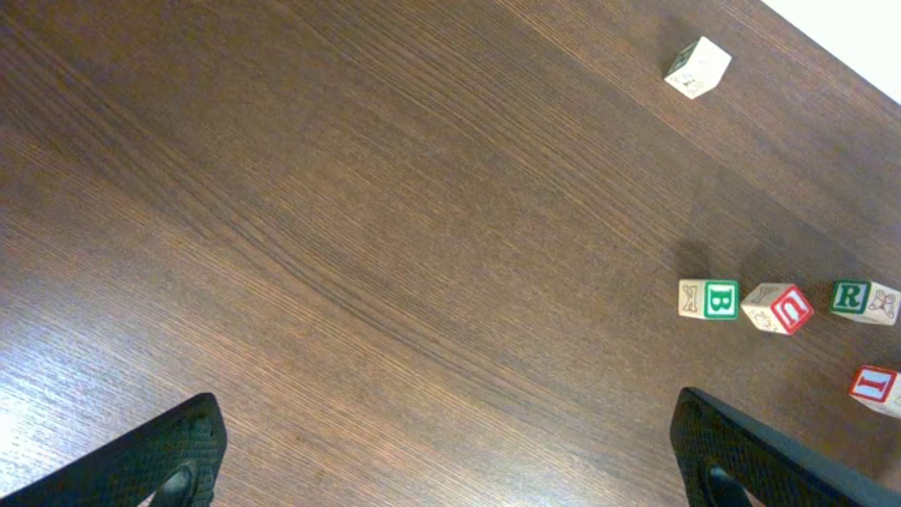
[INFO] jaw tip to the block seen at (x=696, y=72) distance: 372 mm
